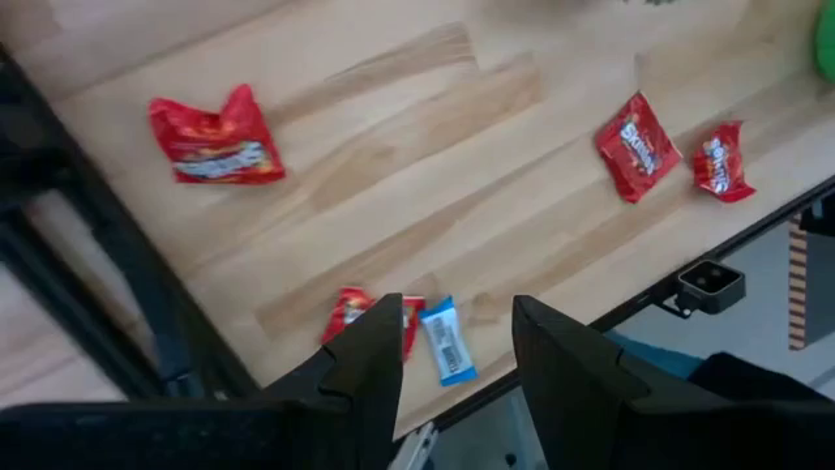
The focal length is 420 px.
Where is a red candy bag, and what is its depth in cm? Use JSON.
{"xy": [218, 148], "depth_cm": 27.6}
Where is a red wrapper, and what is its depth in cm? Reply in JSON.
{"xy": [718, 161], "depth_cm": 41.0}
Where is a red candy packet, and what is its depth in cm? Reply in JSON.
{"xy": [355, 302], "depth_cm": 34.7}
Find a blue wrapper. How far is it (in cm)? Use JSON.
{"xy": [439, 319], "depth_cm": 37.0}
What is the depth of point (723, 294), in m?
0.405
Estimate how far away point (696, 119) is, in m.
0.407
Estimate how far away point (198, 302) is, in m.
0.325
